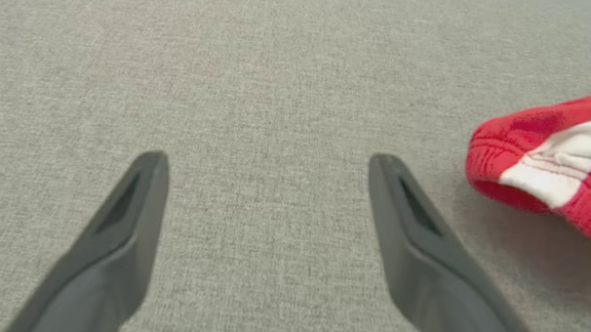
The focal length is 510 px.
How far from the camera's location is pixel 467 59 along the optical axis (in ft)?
0.99

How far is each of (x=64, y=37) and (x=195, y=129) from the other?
117mm

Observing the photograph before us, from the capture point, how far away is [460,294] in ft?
0.24

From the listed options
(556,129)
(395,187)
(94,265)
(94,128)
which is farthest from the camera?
(94,128)

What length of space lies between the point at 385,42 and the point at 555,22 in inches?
5.66

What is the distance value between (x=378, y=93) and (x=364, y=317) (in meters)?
0.13

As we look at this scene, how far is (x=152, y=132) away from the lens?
0.744 ft

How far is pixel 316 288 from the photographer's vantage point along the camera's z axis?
7.16 inches

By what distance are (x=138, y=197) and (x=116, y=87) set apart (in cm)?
17.9

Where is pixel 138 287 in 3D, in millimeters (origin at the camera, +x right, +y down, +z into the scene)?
(-26, 20, 83)

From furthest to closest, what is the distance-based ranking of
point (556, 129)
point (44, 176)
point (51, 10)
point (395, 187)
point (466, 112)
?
point (51, 10) > point (466, 112) > point (44, 176) > point (556, 129) > point (395, 187)

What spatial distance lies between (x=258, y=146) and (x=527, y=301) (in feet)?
0.40

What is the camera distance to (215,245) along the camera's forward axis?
0.620 feet

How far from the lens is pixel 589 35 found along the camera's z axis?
348 mm

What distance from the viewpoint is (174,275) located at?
17.9cm

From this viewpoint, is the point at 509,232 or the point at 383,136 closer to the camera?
the point at 509,232

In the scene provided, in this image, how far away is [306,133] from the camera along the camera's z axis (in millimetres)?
237

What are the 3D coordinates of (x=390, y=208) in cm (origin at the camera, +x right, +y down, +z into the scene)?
(1.7, 0.7, 9.2)

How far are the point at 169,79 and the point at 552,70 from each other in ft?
0.72

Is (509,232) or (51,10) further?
(51,10)

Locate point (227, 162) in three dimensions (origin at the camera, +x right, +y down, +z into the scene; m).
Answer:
(-0.029, -0.002, 0.218)

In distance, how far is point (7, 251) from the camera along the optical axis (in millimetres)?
178

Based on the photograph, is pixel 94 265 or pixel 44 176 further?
pixel 44 176
